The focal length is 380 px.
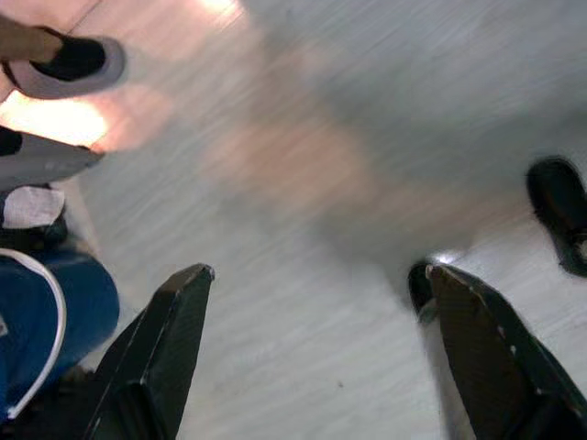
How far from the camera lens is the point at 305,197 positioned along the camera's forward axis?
2.154 ft

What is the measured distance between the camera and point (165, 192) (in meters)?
0.720

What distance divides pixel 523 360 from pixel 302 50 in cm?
64.2

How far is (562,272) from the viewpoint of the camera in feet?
1.905

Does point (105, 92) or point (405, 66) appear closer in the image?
point (405, 66)

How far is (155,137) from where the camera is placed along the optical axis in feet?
2.347

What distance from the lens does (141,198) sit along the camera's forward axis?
735 millimetres

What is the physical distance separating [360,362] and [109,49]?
2.396 feet

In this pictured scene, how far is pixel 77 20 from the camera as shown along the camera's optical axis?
0.733 meters

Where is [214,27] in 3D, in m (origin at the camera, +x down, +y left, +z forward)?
(-0.342, 0.146, 0.664)

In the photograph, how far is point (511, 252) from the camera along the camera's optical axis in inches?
23.28

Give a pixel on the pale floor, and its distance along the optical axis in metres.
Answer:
(303, 183), 0.655 metres

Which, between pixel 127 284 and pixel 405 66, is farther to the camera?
pixel 127 284

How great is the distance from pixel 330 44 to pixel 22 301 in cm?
63.7

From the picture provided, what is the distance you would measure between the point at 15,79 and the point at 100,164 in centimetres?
20.1

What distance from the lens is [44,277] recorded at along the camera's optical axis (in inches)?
24.91

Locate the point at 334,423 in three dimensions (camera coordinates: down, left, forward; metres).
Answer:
(0.378, -0.071, 0.694)
